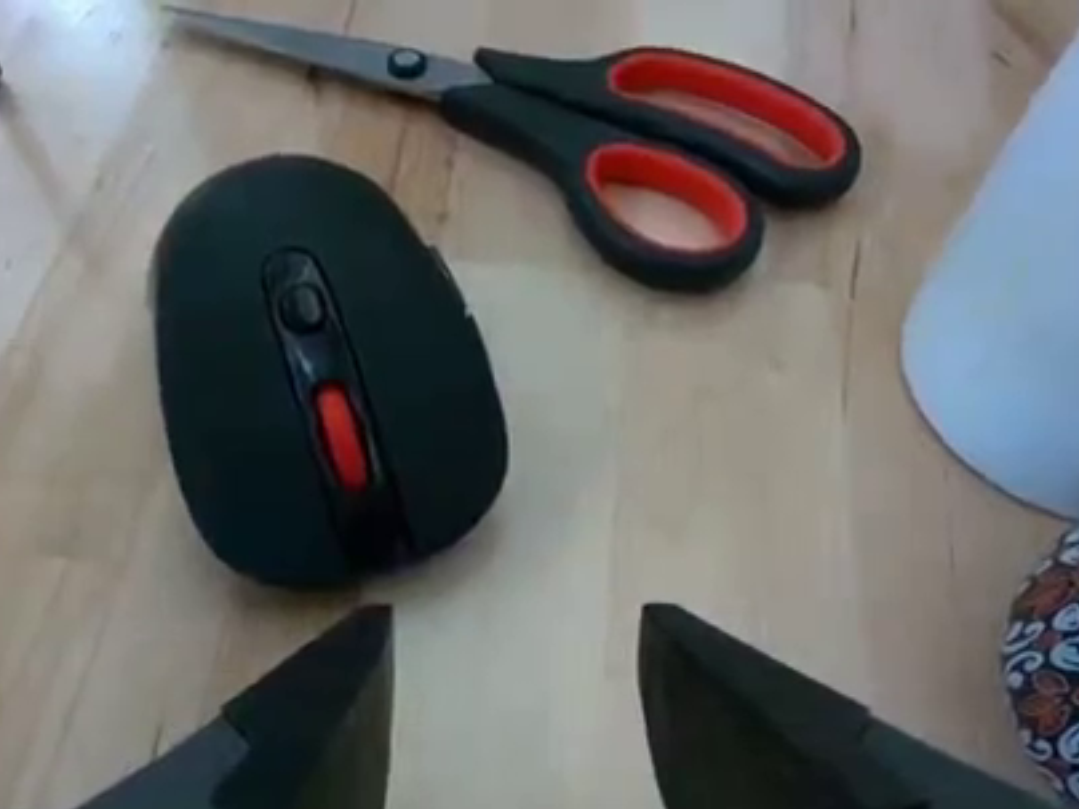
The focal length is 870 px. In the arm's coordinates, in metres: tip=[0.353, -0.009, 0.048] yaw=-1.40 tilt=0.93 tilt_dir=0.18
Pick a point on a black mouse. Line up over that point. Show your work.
Black mouse: pixel (329, 369)
Where the gripper would land: (500, 753)
Error right in the image ≈ -0.029 m
Error up in the image ≈ 0.056 m
Image right, in the arm's axes = (cos(yaw), sin(yaw)) = (cos(-1.40), sin(-1.40)) = (0.170, -0.985)
Image up, in the arm's axes = (-sin(yaw), cos(yaw)) = (0.985, 0.170)
Move = error right · image right + error up · image up = -0.029 · (0.170, -0.985) + 0.056 · (0.985, 0.170) = (0.050, 0.038) m
Target = tip + move = (0.353, -0.009) + (0.050, 0.038) = (0.403, 0.029) m
Distance to move = √(0.050² + 0.038²) = 0.063 m
Lined up to begin with (within 0.02 m)? 0.063 ≥ 0.02, so no
